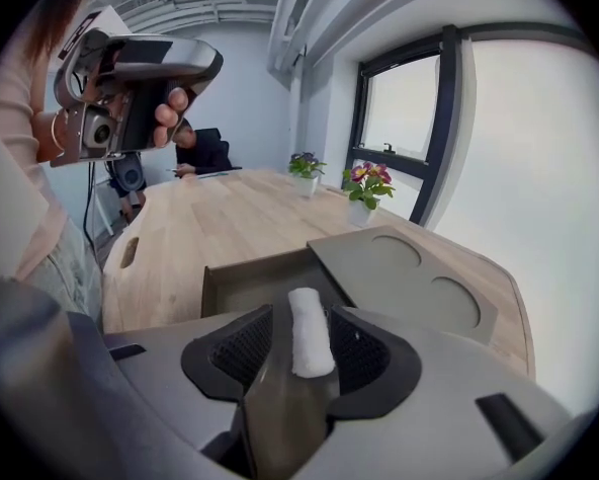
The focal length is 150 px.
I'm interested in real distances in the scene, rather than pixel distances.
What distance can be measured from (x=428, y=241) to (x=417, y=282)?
263mm

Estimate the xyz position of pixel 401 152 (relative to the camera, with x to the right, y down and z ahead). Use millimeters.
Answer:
(711, -597, 855)

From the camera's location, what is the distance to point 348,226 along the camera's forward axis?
35.9 centimetres

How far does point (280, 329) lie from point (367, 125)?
5.182 feet

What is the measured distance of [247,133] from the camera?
1.79 meters

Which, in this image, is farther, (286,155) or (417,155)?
(286,155)

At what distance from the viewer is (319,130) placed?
1.31 meters

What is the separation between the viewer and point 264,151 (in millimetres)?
1992

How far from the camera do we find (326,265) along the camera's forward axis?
17.6 centimetres

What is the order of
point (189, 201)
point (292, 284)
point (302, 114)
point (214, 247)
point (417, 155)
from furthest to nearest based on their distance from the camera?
point (302, 114)
point (417, 155)
point (189, 201)
point (214, 247)
point (292, 284)

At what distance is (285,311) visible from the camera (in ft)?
0.57

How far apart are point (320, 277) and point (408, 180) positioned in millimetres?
1008

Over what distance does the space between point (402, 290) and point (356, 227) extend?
0.23 metres

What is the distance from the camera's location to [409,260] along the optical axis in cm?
19.1

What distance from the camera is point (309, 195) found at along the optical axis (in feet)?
1.62

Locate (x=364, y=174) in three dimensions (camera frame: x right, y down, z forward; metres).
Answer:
(0.141, -0.139, 0.298)

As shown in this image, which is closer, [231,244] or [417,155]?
[231,244]

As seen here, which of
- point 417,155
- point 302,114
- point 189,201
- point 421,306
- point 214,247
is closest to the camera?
point 421,306

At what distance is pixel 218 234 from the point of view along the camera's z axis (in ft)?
0.95

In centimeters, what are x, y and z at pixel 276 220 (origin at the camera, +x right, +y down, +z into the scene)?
(-5.4, -4.6, 35.5)

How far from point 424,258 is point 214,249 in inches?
13.52

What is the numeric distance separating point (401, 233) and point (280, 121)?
2.32 meters

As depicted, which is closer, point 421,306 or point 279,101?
point 421,306
